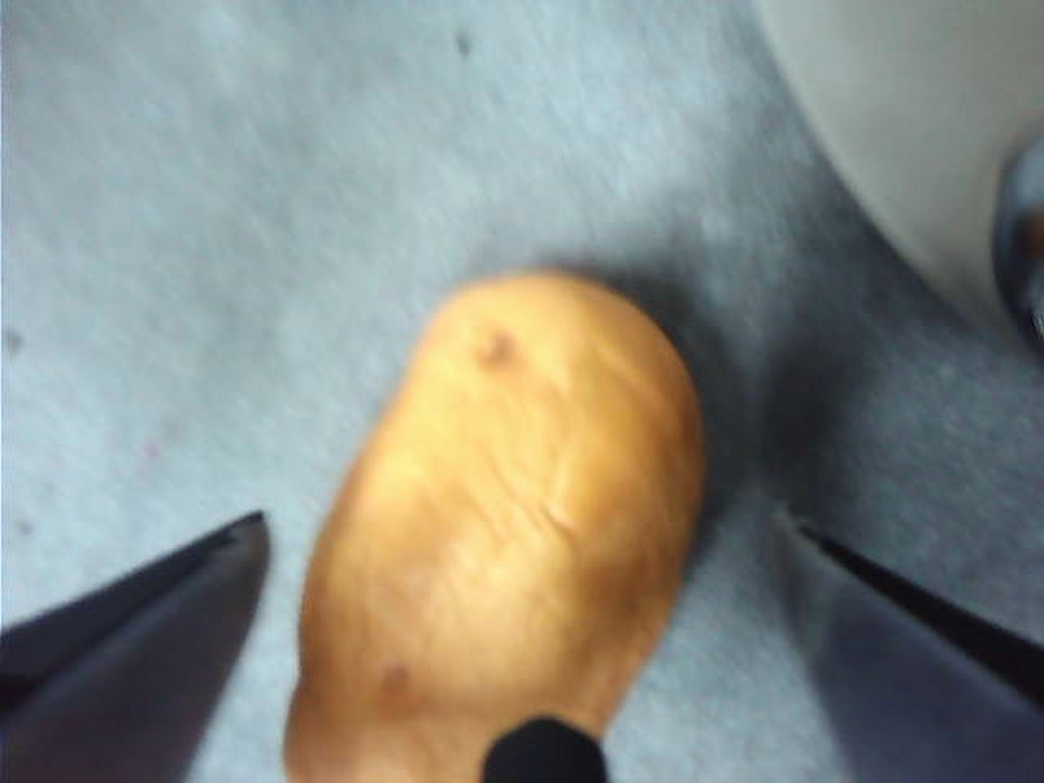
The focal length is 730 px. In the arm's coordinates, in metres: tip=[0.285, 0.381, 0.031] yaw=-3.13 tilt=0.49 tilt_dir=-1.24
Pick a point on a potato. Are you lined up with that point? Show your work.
Potato: pixel (508, 522)
Spot straight below the gripper: (534, 530)
Error right in the picture ≈ 0.001 m
Error up in the picture ≈ 0.004 m
Picture right, in the arm's axes = (cos(yaw), sin(yaw)) = (cos(-3.13), sin(-3.13)) = (-1.000, -0.012)
Picture up, in the arm's axes = (-sin(yaw), cos(yaw)) = (0.012, -1.000)
Move = error right * picture right + error up * picture up = 0.001 * (-1.000, -0.012) + 0.004 * (0.012, -1.000) = (-0.001, -0.004) m
New position = tip + move = (0.285, 0.381) + (-0.001, -0.004) = (0.284, 0.377) m
Distance to move = sqrt((-0.001)^2 + (-0.004)^2) = 0.004 m
Lined up (within 0.02 m)? 0.004 < 0.02, so yes
